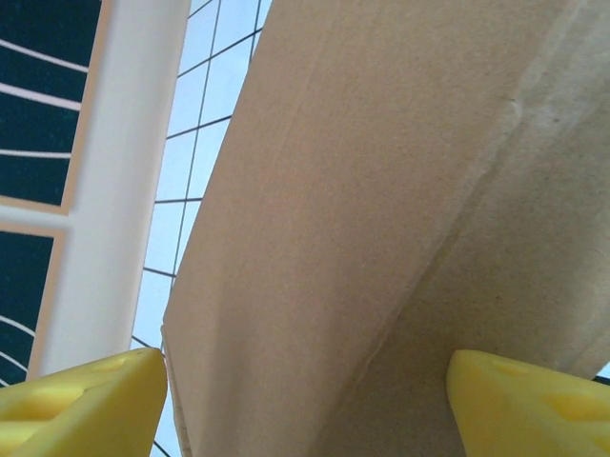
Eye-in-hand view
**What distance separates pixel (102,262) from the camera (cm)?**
about 55 cm

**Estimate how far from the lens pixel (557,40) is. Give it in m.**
about 0.08 m

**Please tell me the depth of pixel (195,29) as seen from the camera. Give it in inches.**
about 22 in

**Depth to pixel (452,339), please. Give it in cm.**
about 10 cm

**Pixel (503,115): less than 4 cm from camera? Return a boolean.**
false

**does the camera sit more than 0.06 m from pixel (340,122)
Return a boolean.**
true

